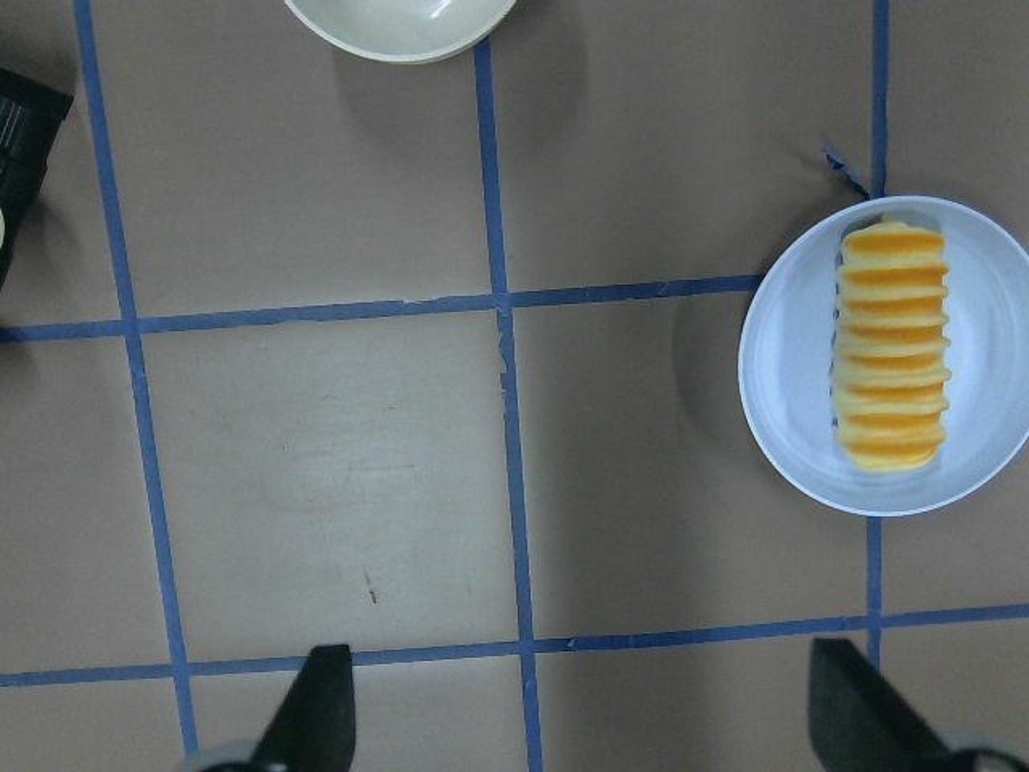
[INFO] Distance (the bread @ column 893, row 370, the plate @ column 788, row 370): 0.063 meters
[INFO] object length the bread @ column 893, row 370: 0.154 meters
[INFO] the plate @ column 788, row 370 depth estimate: 0.487 meters
